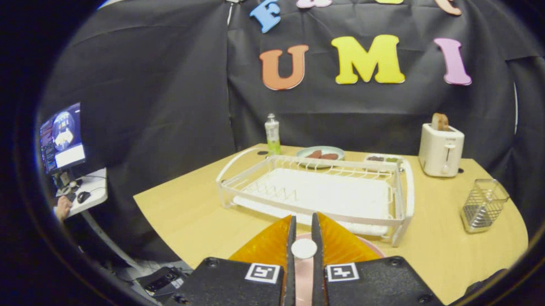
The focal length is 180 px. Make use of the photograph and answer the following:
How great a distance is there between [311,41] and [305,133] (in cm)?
56.9

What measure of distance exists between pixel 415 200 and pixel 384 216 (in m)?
0.116

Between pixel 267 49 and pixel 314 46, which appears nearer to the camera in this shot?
pixel 314 46

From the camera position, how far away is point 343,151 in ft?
2.279

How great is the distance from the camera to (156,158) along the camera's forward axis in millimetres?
822

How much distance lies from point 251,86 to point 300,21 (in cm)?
53.0

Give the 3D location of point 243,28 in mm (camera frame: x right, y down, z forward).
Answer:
(-246, -924, 889)

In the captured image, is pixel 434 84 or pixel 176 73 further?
pixel 176 73

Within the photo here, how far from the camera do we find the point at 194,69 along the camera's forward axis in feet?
2.820

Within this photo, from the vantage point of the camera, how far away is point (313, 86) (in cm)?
81.0

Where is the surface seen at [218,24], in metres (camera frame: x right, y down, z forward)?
(-0.419, -0.952, 0.842)

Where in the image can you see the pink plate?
(304, 288)

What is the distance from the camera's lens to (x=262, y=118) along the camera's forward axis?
40.03 inches

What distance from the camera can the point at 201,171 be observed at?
687 mm

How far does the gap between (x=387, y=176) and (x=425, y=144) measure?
21.6 centimetres

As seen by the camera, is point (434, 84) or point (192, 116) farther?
point (192, 116)

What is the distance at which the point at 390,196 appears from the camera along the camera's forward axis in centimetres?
35.1

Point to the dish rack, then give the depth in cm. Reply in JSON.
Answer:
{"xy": [316, 193], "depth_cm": 43.1}

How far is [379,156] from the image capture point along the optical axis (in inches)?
24.38
